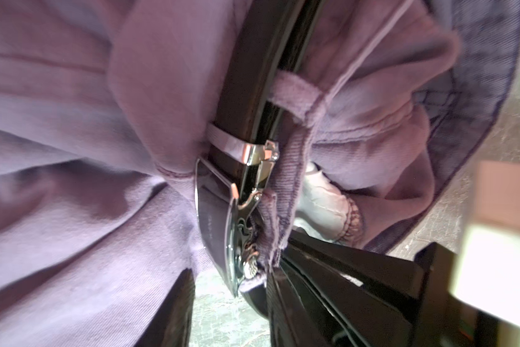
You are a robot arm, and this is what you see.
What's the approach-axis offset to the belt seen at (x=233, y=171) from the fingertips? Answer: About 1.4 cm
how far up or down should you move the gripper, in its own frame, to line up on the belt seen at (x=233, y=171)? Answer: Up 4.4 cm
